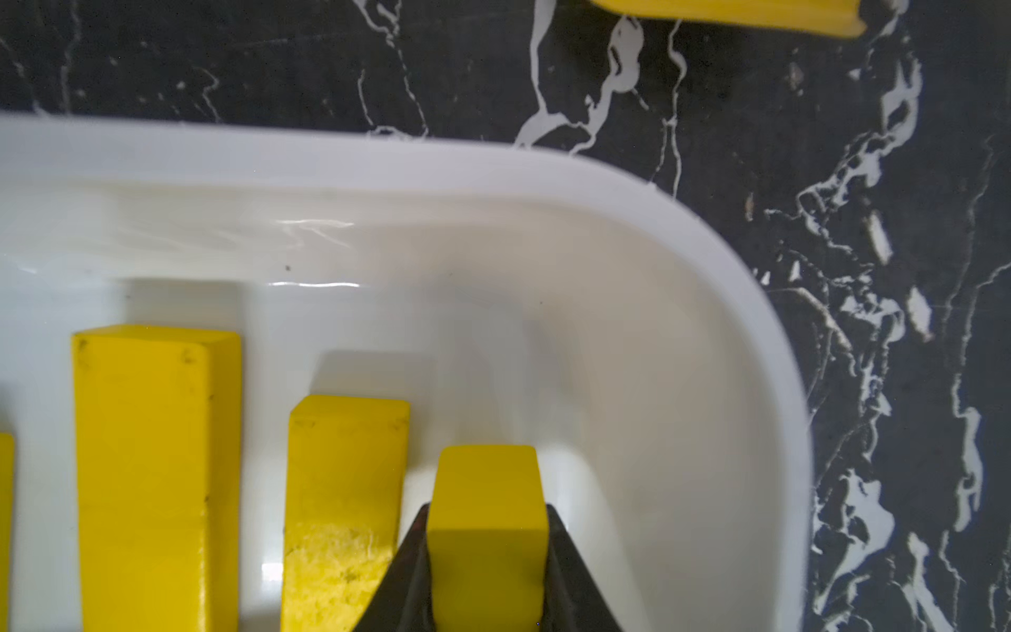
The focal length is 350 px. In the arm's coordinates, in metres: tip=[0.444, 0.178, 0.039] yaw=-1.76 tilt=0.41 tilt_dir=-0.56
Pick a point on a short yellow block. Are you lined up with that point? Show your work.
Short yellow block: pixel (488, 476)
Going straight down, the gripper lands at: (492, 522)
Error right in the picture ≈ -0.002 m
Error up in the picture ≈ 0.016 m
Picture right, in the arm's axes = (cos(yaw), sin(yaw)) = (cos(-1.76), sin(-1.76)) = (-0.188, -0.982)
Picture up, in the arm's axes = (-sin(yaw), cos(yaw)) = (0.982, -0.188)
Move = error right × picture right + error up × picture up = -0.002 × (-0.188, -0.982) + 0.016 × (0.982, -0.188) = (0.016, -0.001) m
Goal = tip + move = (0.444, 0.178) + (0.016, -0.001) = (0.460, 0.177) m
Distance to move = √(0.016² + (-0.001)²) = 0.016 m
Lined up (within 0.02 m)? 0.016 < 0.02, so yes
